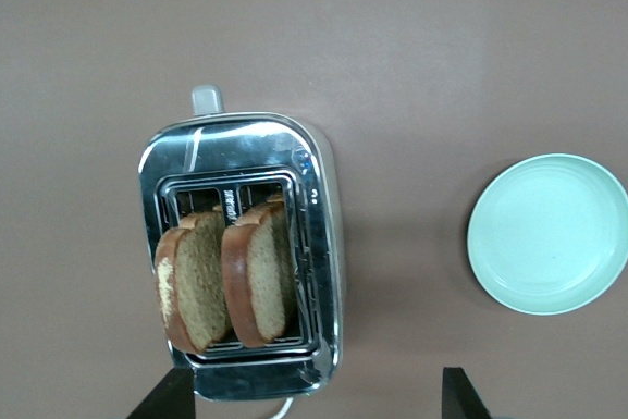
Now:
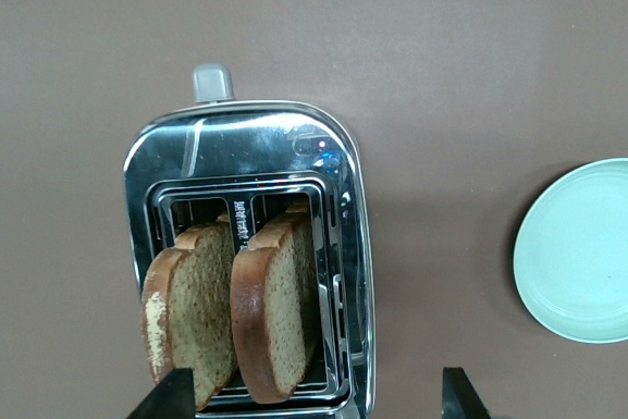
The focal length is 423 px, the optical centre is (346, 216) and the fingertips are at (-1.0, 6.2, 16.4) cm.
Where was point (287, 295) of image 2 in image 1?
[267, 263]
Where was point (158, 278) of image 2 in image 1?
[166, 247]
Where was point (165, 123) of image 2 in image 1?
[170, 132]
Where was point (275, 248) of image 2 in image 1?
[256, 225]
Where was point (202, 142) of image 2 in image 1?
[200, 145]
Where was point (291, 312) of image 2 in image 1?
[270, 277]
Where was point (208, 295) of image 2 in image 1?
[205, 265]
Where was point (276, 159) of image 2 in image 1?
[256, 157]
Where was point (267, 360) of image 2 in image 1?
[250, 309]
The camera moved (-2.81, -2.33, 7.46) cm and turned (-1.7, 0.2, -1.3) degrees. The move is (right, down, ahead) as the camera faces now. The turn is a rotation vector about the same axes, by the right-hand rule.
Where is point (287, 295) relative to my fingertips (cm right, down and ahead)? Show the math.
Same point in image 1: (267, 263)
Lens distortion: small
Corrected for the turn = (267, 263) rotated by (1.7, -0.2, 1.3) degrees = (265, 249)
Parallax in y = 249 - 295 = -46 px
Pixels from centre = 249 - 216 = 33 px
Depth = (focal length * move down - pixels from centre * move ahead) / parallax = (423 * (-2.33) - 33 * 7.46) / (-46) = (-985.59 - 246.18) / (-46) = -1231.77 / (-46) = 26.8 cm
Right of the camera = (x - centre x) * depth / focal length = (287 - 346) * 26.8 / 423 = -3.7 cm
Down from the camera = (y - centre y) * depth / focal length = (295 - 216) * 26.8 / 423 = 5.0 cm
From the fingertips = (right, down, depth) - fingertips = (-3.7, 5.0, 26.8) - (-1.0, 6.2, 16.4) = (-2.7, -1.2, 10.4) cm
Between the fingers? no
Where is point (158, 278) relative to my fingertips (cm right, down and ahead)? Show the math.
Same point in image 1: (166, 247)
Lens distortion: small
Corrected for the turn = (166, 247) rotated by (1.7, -0.2, 1.3) degrees = (164, 230)
Parallax in y = 230 - 278 = -48 px
Pixels from centre = 230 - 216 = 14 px
Depth = (focal length * move down - pixels from centre * move ahead) / parallax = (423 * (-2.33) - 14 * 7.46) / (-48) = (-985.59 - 104.44) / (-48) = -1090.03 / (-48) = 22.7 cm
Right of the camera = (x - centre x) * depth / focal length = (158 - 346) * 22.7 / 423 = -10.1 cm
Down from the camera = (y - centre y) * depth / focal length = (278 - 216) * 22.7 / 423 = 3.3 cm
From the fingertips = (right, down, depth) - fingertips = (-10.1, 3.3, 22.7) - (-1.0, 6.2, 16.4) = (-9.1, -2.9, 6.3) cm
Between the fingers? no
